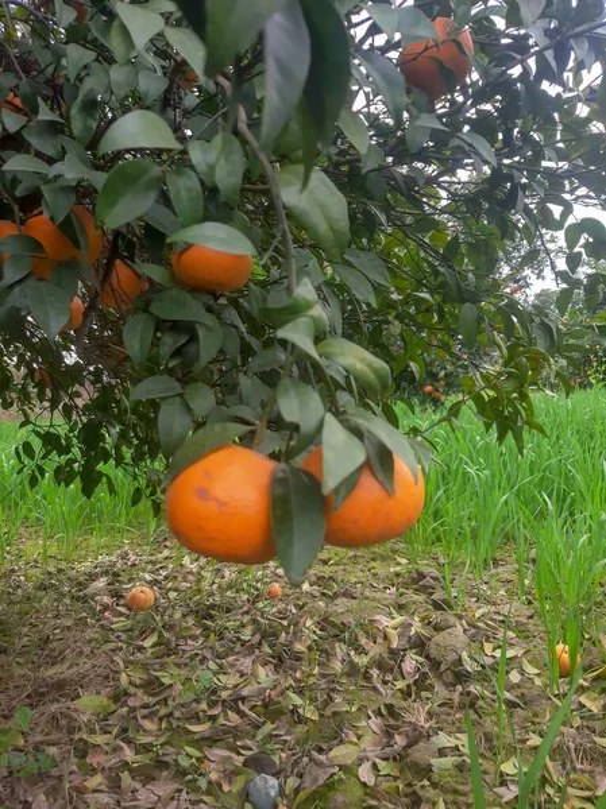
Determine whether the orange at 371,506 is narrower than 3.7 centimetres.
Options: Yes | No
Answer: No
What's the distance from my viewpoint to the thin twig at 271,186?
Options: 82.8 centimetres | 57.9 centimetres
Answer: 57.9 centimetres
Planning a pinch grasp: is the green leaf at 297,519 narrower than the 7.3 centimetres finger gap?
Options: Yes | No
Answer: Yes
What's the minimum gripper opening that fits around the thin twig at 271,186?
Answer: 0.5 centimetres
